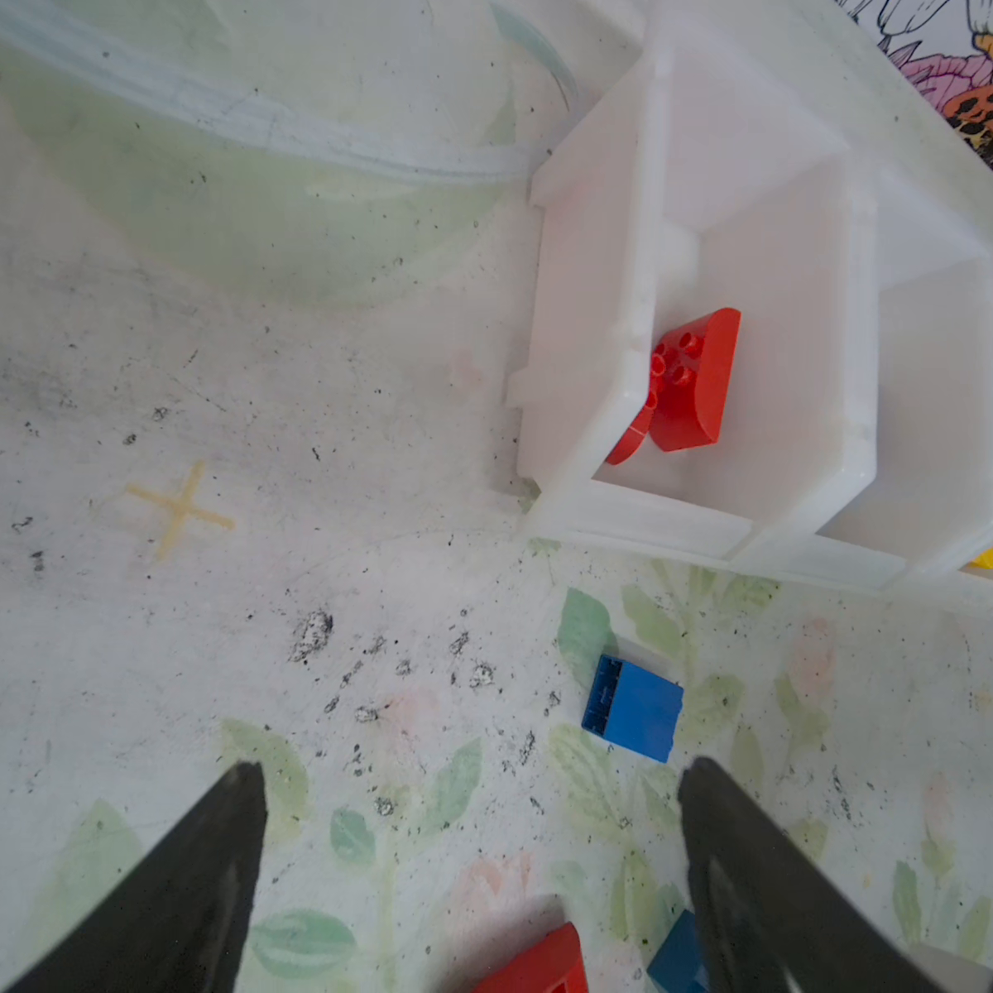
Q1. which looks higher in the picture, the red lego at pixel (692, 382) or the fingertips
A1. The red lego at pixel (692, 382).

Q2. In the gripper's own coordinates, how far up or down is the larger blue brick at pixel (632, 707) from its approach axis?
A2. Down: 96 millimetres.

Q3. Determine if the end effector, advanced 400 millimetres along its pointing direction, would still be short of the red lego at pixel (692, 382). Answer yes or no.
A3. No.

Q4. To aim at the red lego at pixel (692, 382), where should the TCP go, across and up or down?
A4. Right: 93 millimetres, up: 14 millimetres.

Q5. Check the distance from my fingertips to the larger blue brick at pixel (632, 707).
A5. 157 millimetres.

